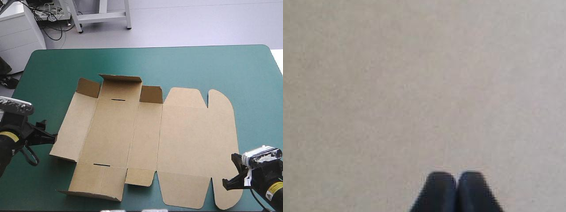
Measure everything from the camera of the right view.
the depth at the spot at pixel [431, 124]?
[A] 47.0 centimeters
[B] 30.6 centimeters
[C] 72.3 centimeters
B
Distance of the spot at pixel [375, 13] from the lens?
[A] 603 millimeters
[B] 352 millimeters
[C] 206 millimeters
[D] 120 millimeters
B
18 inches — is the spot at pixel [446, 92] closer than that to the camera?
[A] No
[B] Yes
B
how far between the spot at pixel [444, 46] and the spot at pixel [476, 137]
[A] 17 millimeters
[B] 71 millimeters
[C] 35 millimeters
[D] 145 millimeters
B
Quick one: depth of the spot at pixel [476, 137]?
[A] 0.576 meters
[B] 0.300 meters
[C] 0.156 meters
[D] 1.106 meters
B
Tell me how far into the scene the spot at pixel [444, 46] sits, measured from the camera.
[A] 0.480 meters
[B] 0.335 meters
B
